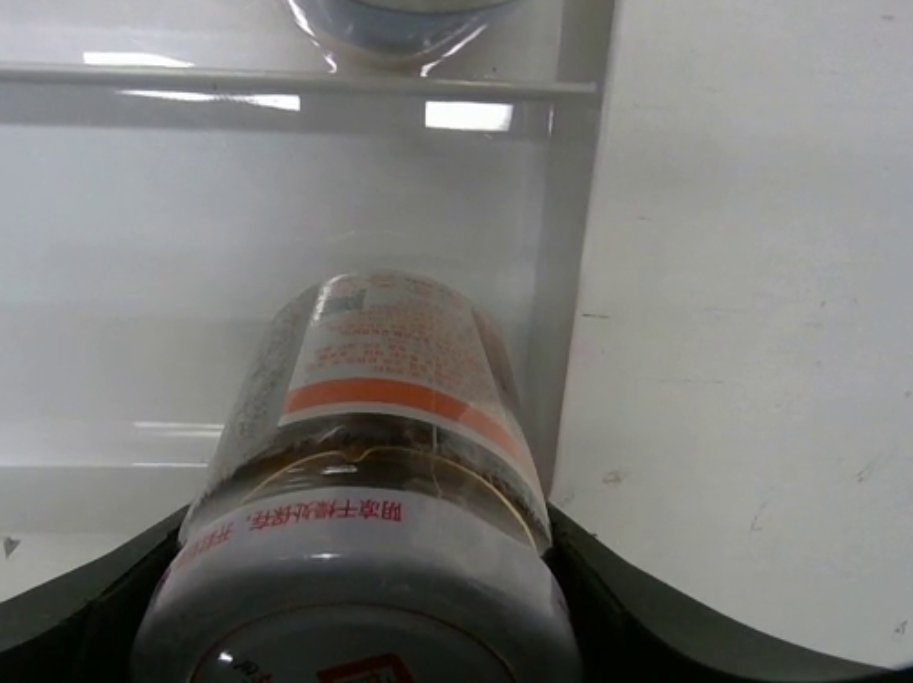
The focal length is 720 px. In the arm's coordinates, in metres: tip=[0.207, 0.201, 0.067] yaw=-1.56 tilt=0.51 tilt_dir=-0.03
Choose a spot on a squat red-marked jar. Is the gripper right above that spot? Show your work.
Squat red-marked jar: pixel (359, 658)
Spot straight below the gripper: (375, 516)
Error right in the image ~ -0.001 m
Error up in the image ~ 0.016 m, ignoring height (the point only appears below the landing spot because of the viewpoint)
Image right, in the arm's axes = (cos(yaw), sin(yaw)) = (cos(-1.56), sin(-1.56)) = (0.011, -1.000)
Image up, in the arm's axes = (-sin(yaw), cos(yaw)) = (1.000, 0.011)
Move = error right * image right + error up * image up = -0.001 * (0.011, -1.000) + 0.016 * (1.000, 0.011) = (0.016, 0.001) m
New position = tip + move = (0.207, 0.201) + (0.016, 0.001) = (0.223, 0.202) m
Length of the move = sqrt(0.016**2 + 0.001**2) = 0.016 m
Lined up (within 0.02 m)? 0.016 < 0.02, so yes
